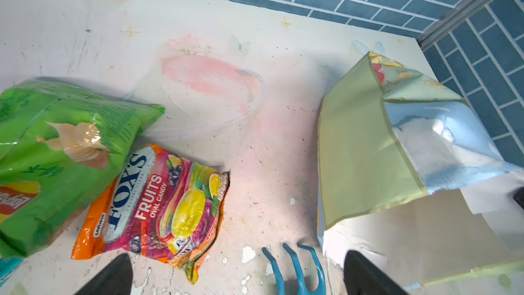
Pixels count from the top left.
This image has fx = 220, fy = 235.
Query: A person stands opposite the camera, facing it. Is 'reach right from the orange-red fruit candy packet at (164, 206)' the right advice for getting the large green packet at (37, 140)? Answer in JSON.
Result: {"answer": "yes"}
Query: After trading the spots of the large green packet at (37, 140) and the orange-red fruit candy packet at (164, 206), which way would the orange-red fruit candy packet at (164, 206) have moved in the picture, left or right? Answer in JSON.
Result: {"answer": "left"}
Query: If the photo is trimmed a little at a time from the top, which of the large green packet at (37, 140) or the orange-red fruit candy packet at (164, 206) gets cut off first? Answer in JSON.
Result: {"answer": "the large green packet"}
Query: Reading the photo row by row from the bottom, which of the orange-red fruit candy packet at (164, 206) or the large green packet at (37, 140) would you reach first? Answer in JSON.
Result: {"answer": "the orange-red fruit candy packet"}
